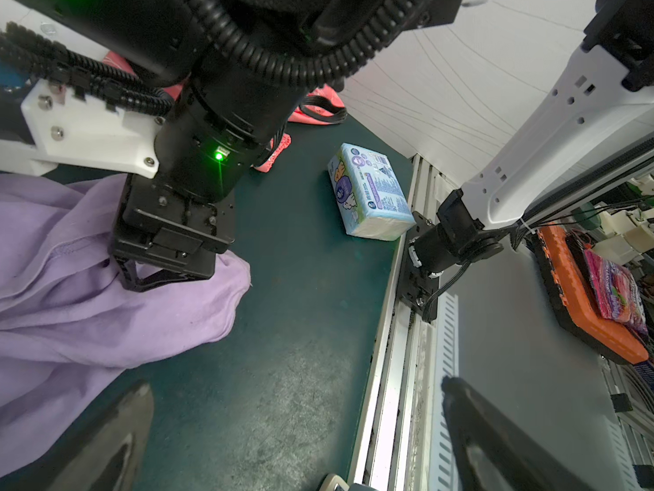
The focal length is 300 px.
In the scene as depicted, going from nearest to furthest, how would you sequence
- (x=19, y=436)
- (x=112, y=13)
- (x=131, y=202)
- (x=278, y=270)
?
(x=112, y=13)
(x=131, y=202)
(x=19, y=436)
(x=278, y=270)

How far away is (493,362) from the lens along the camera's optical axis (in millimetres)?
503

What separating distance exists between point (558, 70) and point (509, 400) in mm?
520

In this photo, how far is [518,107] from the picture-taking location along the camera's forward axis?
1.984 feet

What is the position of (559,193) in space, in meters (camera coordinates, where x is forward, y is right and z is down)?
(0.736, 0.530, -0.115)

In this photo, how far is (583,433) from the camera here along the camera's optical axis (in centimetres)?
54.2

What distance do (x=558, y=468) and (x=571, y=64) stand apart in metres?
0.366

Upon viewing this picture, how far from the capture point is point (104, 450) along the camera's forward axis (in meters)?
0.069

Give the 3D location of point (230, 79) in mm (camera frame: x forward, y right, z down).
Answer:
(129, -44, -71)

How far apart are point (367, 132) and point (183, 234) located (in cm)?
55.5

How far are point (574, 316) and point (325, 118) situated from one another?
614 millimetres

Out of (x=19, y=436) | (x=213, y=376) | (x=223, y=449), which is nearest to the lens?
(x=19, y=436)

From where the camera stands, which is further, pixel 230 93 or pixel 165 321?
pixel 165 321

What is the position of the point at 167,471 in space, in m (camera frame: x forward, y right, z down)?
(0.229, -0.126, 0.164)

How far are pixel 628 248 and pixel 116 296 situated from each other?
3.268ft

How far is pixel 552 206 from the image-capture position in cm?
74.9

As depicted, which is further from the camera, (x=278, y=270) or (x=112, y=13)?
(x=278, y=270)

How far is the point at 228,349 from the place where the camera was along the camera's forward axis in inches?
11.56

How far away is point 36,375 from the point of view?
0.658ft

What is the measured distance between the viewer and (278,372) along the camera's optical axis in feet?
1.022

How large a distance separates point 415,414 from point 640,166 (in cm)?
65.3

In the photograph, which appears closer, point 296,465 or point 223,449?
point 223,449

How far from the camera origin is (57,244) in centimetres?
19.2
